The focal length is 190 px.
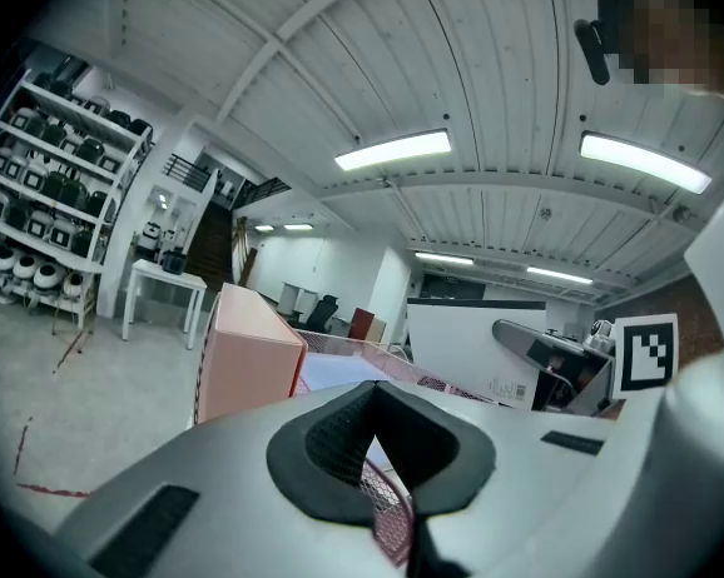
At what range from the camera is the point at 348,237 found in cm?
424.3

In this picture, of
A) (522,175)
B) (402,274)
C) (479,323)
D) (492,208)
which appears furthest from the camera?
(402,274)

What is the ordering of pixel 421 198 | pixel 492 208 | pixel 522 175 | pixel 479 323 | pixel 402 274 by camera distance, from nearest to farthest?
1. pixel 479 323
2. pixel 522 175
3. pixel 492 208
4. pixel 421 198
5. pixel 402 274

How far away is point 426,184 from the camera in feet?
6.739

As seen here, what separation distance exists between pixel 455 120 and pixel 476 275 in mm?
3870

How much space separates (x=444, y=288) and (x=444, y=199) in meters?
2.896

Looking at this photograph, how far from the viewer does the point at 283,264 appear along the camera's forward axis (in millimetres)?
5160

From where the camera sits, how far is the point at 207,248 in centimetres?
456.7

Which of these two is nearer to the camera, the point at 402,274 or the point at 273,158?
the point at 273,158

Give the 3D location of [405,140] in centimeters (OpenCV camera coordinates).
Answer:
(34.0, -122.4, 129.2)

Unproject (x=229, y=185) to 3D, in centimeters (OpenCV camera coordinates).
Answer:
(-584.3, -450.5, 681.4)

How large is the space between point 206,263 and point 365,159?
529.1cm

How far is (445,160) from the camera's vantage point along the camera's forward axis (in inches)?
69.31

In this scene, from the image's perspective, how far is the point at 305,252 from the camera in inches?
190.51

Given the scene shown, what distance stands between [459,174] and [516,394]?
2.405 meters

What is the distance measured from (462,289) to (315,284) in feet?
12.328

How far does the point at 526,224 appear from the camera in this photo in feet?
6.951

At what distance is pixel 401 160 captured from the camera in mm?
2006

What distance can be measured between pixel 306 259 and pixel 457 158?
157.61 inches

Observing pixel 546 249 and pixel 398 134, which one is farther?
pixel 546 249

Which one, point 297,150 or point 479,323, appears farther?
point 297,150

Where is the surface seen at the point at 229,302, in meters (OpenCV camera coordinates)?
(-0.133, 0.013, 0.171)

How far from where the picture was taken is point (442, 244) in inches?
148.39
